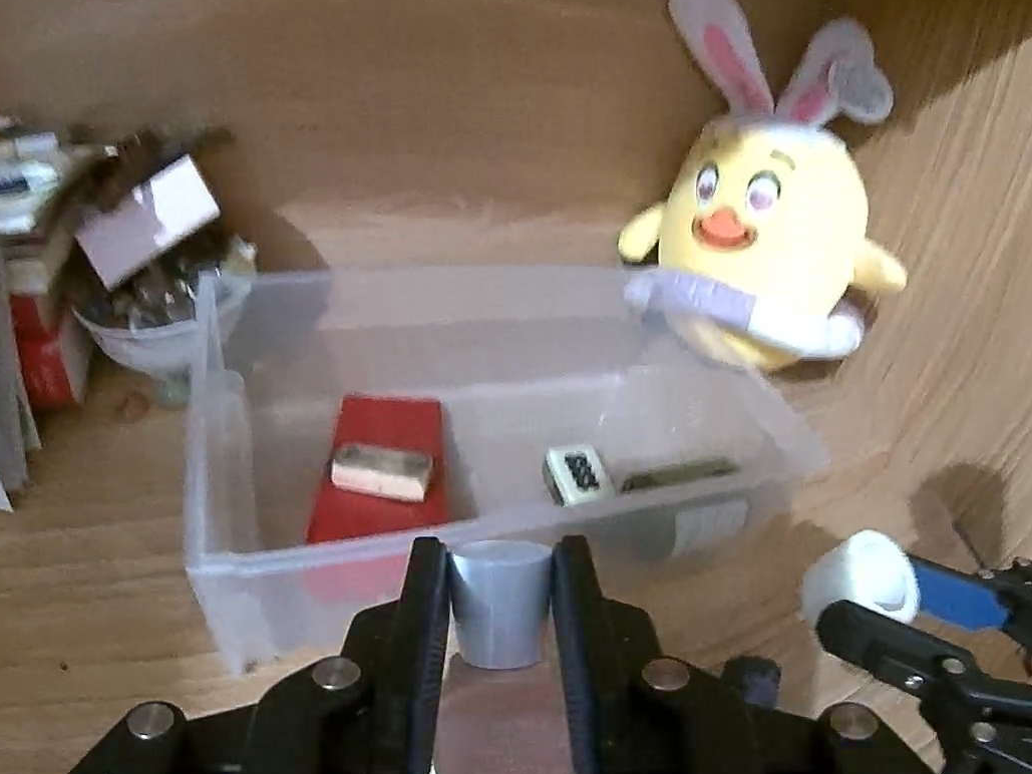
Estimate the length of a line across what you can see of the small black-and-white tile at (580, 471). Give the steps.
Actual size ≈ 3.1 cm
Endpoints: (544, 482), (603, 465)
Apparent size = √((603 − 544)² + (482 − 465)²) = 61 px
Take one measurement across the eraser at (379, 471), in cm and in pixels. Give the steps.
Actual size ≈ 4.2 cm
Endpoints: (329, 463), (429, 479)
Apparent size = √((429 − 329)² + (479 − 463)²) = 101 px
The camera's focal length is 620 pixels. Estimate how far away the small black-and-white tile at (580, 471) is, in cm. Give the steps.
Distance from the camera = focal length × actual size ÷ apparent size = 620 × 3.1 ÷ 61 = 31.5 cm
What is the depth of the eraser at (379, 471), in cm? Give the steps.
Distance from the camera = focal length × actual size ÷ apparent size = 620 × 4.2 ÷ 101 = 25.8 cm
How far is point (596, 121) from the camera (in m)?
0.40
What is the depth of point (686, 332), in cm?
33.8
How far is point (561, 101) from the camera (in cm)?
38.2
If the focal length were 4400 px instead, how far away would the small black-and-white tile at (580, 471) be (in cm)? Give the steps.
Distance from the camera = focal length × actual size ÷ apparent size = 4400 × 3.1 ÷ 61 = 223.6 cm
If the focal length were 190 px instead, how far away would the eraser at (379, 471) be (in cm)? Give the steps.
Distance from the camera = focal length × actual size ÷ apparent size = 190 × 4.2 ÷ 101 = 7.9 cm
